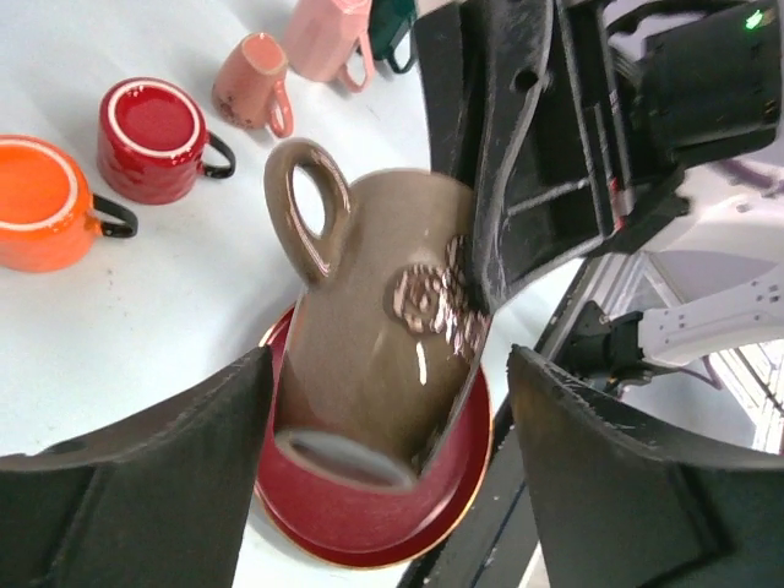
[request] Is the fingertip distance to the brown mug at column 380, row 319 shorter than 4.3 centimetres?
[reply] yes
